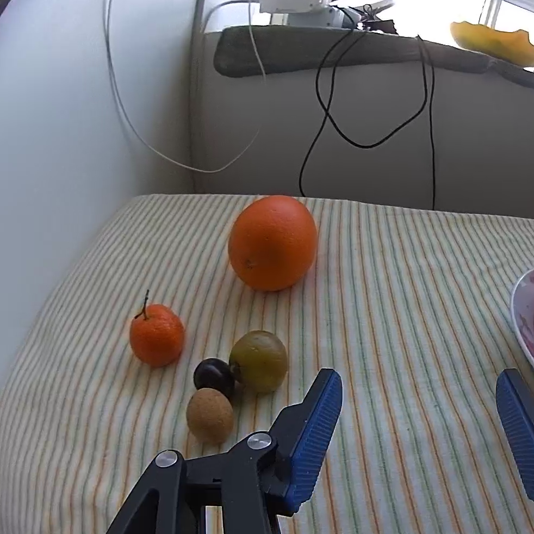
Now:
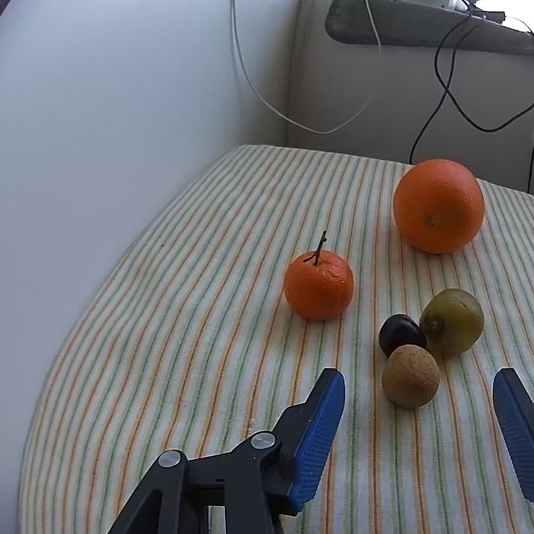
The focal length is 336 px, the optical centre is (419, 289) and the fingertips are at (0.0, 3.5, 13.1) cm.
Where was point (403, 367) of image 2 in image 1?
[193, 410]
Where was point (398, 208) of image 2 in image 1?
[230, 252]
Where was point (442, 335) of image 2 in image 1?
[241, 377]
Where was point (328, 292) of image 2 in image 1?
[155, 343]
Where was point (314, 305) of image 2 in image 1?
[150, 354]
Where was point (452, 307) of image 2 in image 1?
[245, 351]
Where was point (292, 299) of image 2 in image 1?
[134, 351]
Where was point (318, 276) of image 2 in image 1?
[145, 330]
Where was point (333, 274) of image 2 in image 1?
[157, 327]
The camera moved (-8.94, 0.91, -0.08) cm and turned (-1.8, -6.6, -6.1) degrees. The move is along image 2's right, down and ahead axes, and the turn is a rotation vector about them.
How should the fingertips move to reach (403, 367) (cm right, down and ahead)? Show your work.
Match in image 1: (193, 410)
Lens distortion: too large to triangulate
Estimated depth: about 13.8 cm
Right of the camera = (x - centre x) * depth / focal length = (403 - 419) * 13.8 / 336 = -0.7 cm
Down from the camera = (y - centre y) * depth / focal length = (367 - 289) * 13.8 / 336 = 3.2 cm
From the fingertips = (right, down, depth) - fingertips = (-0.7, 3.2, 13.8) - (0.0, 3.5, 13.1) = (-0.7, -0.3, 0.7) cm
Would the fingertips close on that exact spot? maybe
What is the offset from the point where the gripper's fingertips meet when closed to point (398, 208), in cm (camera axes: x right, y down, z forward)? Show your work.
Match in image 1: (230, 252)
Lens distortion: too large to triangulate
Estimated depth: about 21.5 cm
Right of the camera = (x - centre x) * depth / focal length = (398 - 419) * 21.5 / 336 = -1.3 cm
Down from the camera = (y - centre y) * depth / focal length = (208 - 289) * 21.5 / 336 = -5.2 cm
From the fingertips = (right, down, depth) - fingertips = (-1.3, -5.2, 21.5) - (0.0, 3.5, 13.1) = (-1.3, -8.7, 8.4) cm
Would the fingertips close on that exact spot? no
